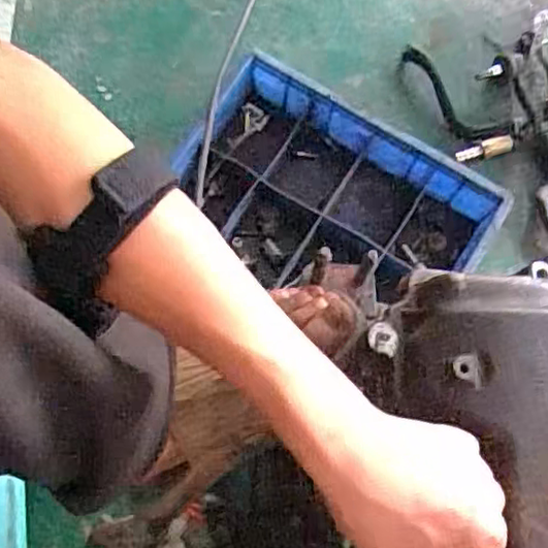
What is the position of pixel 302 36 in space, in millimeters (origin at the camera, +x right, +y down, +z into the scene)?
(45, -372, 1113)

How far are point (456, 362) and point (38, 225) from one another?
0.768 feet

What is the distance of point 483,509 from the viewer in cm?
31.8

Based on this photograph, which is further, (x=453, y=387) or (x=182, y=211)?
(x=453, y=387)

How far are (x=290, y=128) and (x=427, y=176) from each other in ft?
0.699

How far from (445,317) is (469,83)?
82.4cm

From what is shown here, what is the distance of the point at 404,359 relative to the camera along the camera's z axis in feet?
1.357

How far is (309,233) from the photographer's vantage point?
1.002 meters

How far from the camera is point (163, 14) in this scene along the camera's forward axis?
3.663ft

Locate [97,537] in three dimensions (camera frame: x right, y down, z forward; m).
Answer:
(-0.236, 0.353, 0.891)

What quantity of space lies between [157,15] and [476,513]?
3.261ft

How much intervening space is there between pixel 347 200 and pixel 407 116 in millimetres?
194

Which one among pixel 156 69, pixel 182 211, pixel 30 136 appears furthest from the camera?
pixel 156 69

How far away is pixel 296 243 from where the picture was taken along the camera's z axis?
1.017m

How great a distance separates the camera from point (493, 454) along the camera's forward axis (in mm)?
366

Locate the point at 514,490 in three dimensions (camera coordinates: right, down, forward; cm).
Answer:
(12.8, 11.6, 35.9)

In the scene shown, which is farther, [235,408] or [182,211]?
[235,408]

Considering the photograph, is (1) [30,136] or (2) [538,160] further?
(2) [538,160]

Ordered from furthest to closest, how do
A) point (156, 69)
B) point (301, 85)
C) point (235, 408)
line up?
point (156, 69) → point (301, 85) → point (235, 408)

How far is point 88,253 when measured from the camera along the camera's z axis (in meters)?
0.304

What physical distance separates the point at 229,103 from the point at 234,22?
0.201m

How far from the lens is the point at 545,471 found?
36.2 cm

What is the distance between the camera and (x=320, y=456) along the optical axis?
1.023 feet
